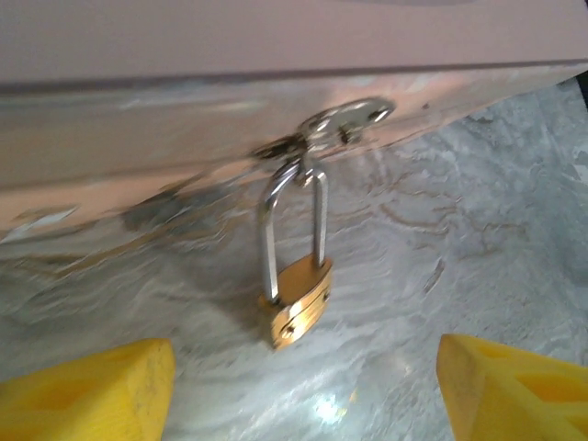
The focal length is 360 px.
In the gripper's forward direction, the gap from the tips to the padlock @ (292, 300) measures 2.3 centimetres.
